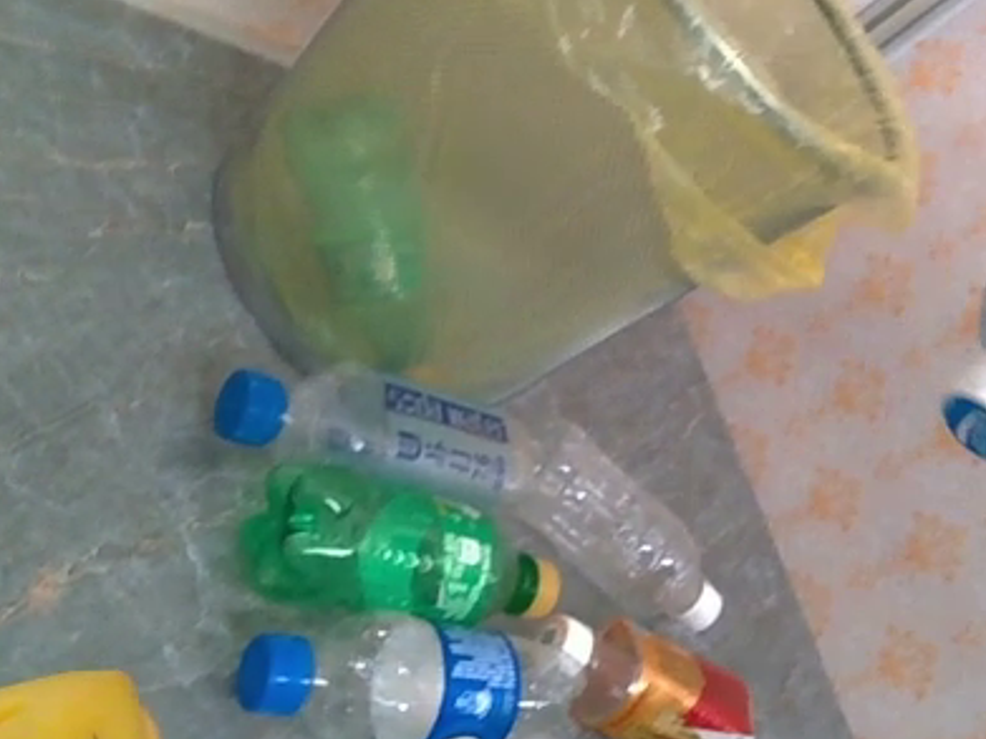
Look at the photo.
Q: Would a person carrying the orange-and-red bottle over to the blue label have to move it toward the right or the left side of the photo?
A: left
Q: Please say whether the bin at (359, 223) appears left or right of the orange-and-red bottle in the photo.
A: left
Q: Image question: is the bin at (359, 223) up or down from the blue label?
A: up
Q: Toward the bin at (359, 223) in the image: is the orange-and-red bottle moved up or down?
A: up
